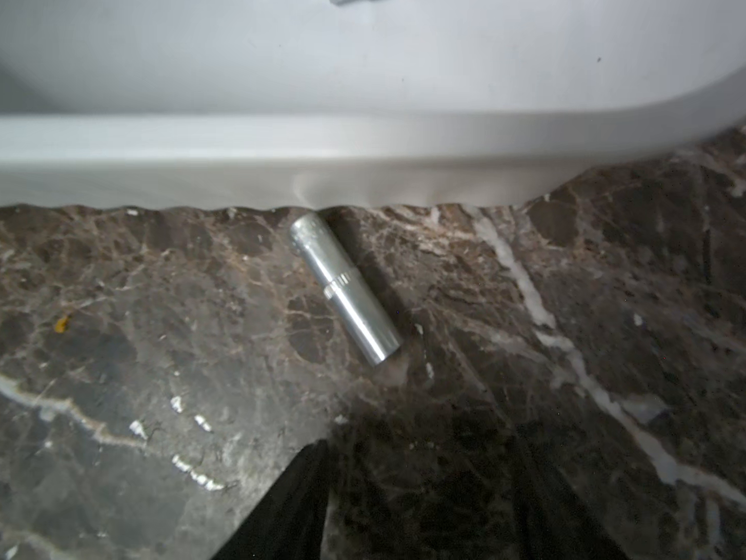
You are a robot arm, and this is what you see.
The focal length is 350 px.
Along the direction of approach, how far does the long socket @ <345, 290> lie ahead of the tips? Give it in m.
0.024 metres
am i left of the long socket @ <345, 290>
No
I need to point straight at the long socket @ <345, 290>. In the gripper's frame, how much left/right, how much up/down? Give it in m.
0.021 metres to the left; 0.035 metres up
